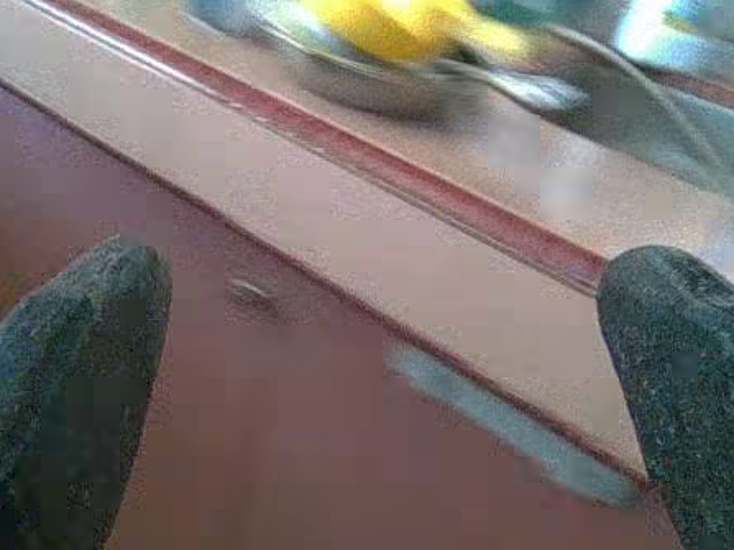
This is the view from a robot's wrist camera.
depth order the spot at pixel [298, 411] vs the spot at pixel [294, 179] - farther: the spot at pixel [298, 411]
depth order the spot at pixel [491, 352] vs the spot at pixel [698, 25] - farther: the spot at pixel [698, 25]
the spot at pixel [130, 91] distance from viewpoint: 39 cm
the spot at pixel [281, 225] depth (from camera): 37 cm
the spot at pixel [110, 17] depth: 40 cm
